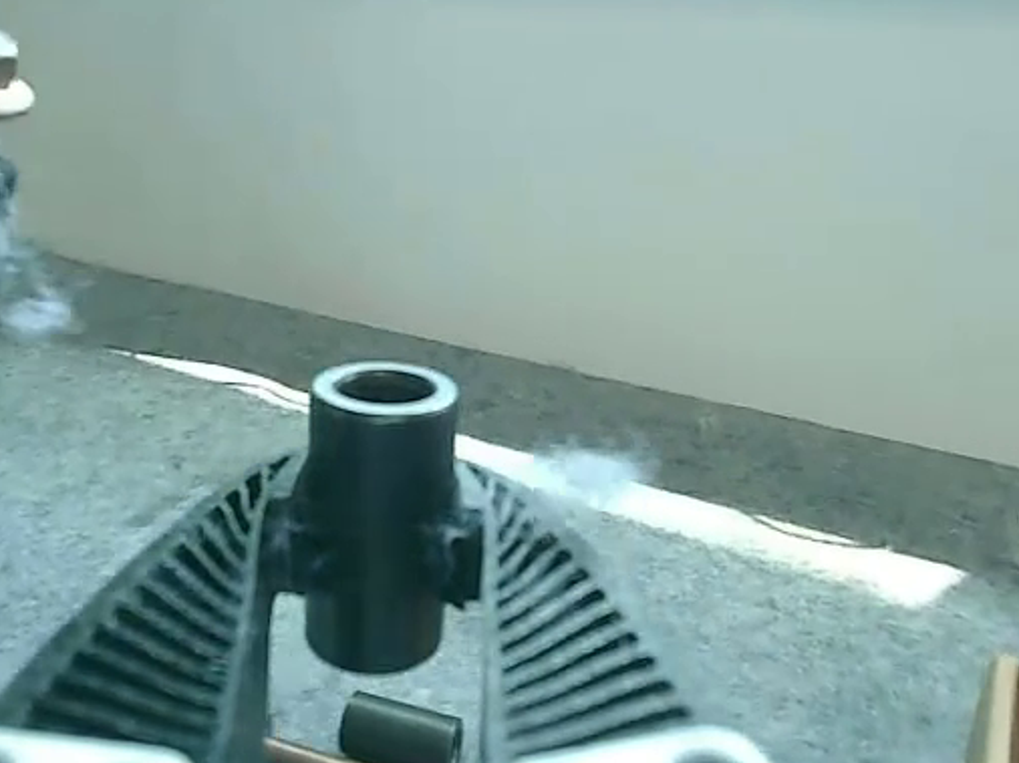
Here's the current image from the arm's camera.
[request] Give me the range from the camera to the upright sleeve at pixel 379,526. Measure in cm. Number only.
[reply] 10.2
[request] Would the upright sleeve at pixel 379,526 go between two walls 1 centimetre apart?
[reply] no
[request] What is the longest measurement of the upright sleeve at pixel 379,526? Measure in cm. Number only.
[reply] 3.7
